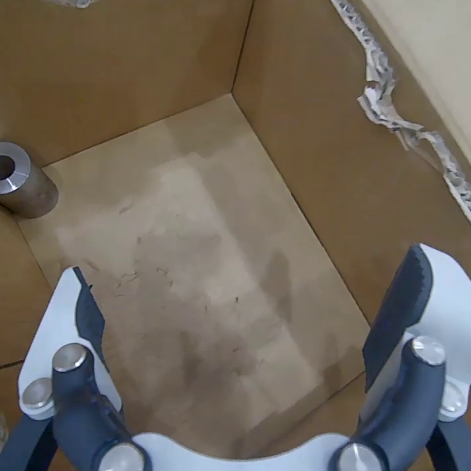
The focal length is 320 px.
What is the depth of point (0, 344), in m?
0.15
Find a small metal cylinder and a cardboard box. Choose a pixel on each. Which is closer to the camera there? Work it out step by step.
Small metal cylinder: at (4, 171), depth ~ 21.9 cm
Cardboard box: at (240, 212), depth ~ 29.2 cm
Depths: 21.9 < 29.2
Closer: small metal cylinder
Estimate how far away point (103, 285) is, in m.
0.26
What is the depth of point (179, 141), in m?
0.29
